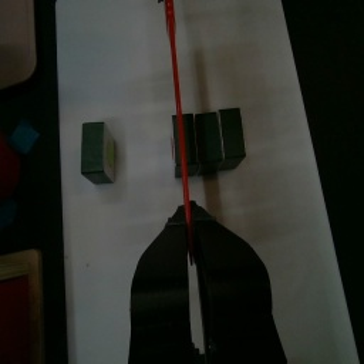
Looking through the camera, the point at 325,110 is about 24.2 cm away.
Straight-line distance, the white cutting board at 292,86 to the sushi block at 213,142: 11.8 cm.
Measured from the camera, the white cutting board at 292,86 is 24.2 cm away.
The sushi block at 213,142 lies at roughly 19.6 cm from the camera.
The camera is separated from the point at 105,14 by 25.6 cm.
Along the camera's viewing axis, the point at 333,261 is 21.2 cm out.
Of the point at 187,11 and the point at 277,286, the one farther from the camera is the point at 187,11.
